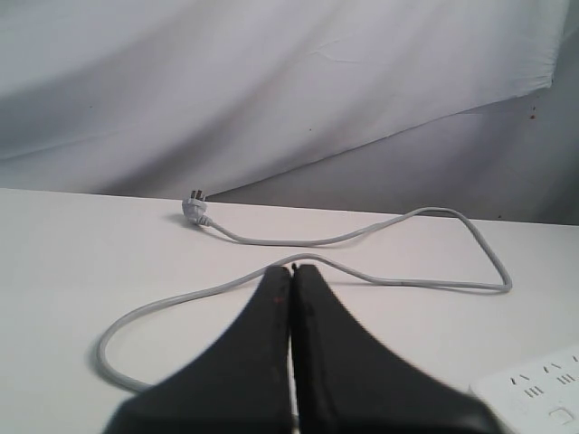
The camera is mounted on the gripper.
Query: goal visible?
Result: no
